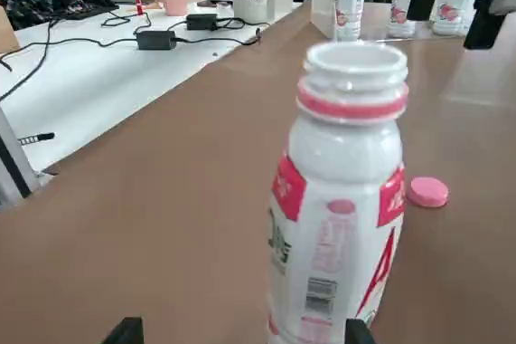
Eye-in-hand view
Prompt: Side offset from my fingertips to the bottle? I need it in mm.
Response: right: 38

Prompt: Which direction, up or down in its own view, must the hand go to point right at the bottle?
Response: up

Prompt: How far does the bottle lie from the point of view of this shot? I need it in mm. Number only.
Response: 144

